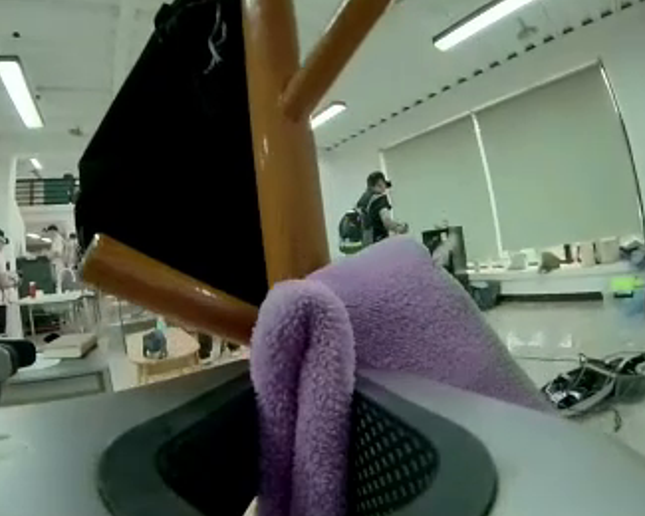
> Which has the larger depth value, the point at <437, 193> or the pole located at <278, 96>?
It's the point at <437, 193>.
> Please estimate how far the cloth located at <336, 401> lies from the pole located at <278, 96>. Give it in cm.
Around 12.9 cm, point to point.
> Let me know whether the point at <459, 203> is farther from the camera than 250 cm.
Yes.
